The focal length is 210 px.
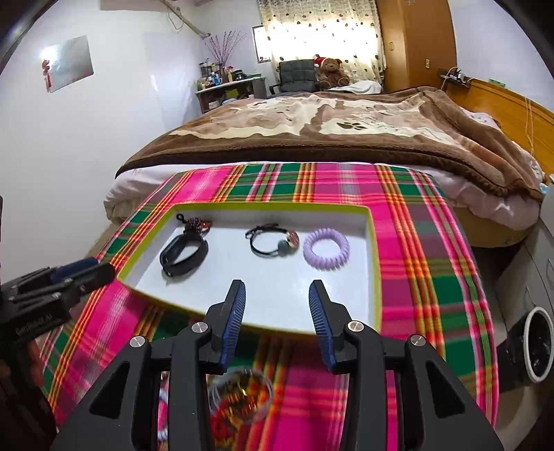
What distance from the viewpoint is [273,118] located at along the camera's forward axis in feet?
3.010

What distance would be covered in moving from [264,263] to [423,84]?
202.4 cm

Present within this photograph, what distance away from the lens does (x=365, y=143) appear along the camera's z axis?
47.1cm

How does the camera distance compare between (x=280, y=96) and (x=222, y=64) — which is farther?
(x=222, y=64)

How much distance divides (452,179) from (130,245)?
71.9 centimetres

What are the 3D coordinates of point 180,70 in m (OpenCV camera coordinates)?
(-1.025, -1.738, 1.626)

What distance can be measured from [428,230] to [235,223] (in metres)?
0.261

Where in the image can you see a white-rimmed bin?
(536, 343)

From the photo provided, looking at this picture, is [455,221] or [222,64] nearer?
[455,221]

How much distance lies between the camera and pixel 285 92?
2.028m

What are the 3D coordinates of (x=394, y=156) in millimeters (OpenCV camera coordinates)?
(288, -184, 433)

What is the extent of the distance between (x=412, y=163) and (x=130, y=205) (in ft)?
2.996

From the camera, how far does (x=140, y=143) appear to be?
4.569ft

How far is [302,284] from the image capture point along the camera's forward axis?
0.673ft

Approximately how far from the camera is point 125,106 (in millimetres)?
1144

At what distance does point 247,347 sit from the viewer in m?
0.166

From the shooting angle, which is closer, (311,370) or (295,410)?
(295,410)

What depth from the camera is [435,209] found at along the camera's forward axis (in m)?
0.250
